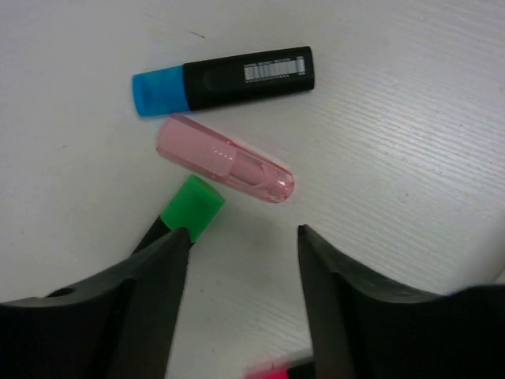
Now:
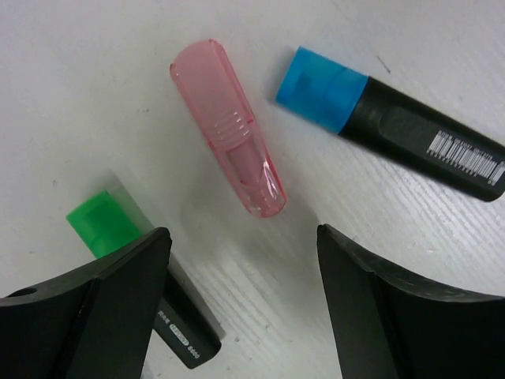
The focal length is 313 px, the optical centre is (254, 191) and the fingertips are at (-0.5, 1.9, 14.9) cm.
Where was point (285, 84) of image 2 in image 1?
[137, 104]
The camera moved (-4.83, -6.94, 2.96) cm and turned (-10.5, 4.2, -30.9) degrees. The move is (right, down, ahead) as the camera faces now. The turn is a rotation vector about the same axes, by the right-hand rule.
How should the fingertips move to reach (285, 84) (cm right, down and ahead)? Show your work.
In image 1: (137, 104)
Lens distortion: small
Without the rotation = (137, 104) rotated by (10.5, -4.2, 30.9) degrees = (185, -24)
Disparity in y = -24 - 84 = -108 px
Pixels from centre = -24 - 191 = -215 px
Depth = (focal length * move down - pixels from centre * move ahead) / disparity = (313 * (-6.94) - (-215) * 2.96) / (-108) = (-2172.22 - (-636.4)) / (-108) = -1535.82 / (-108) = 14.2 cm
Right of the camera = (x - centre x) * depth / focal length = (285 - 254) * 14.2 / 313 = 1.4 cm
Down from the camera = (y - centre y) * depth / focal length = (84 - 191) * 14.2 / 313 = -4.9 cm
From the fingertips = (right, down, depth) - fingertips = (1.4, -4.9, 14.2) - (-0.5, 1.9, 14.9) = (1.9, -6.8, -0.7) cm
Would the fingertips close on that exact spot? no
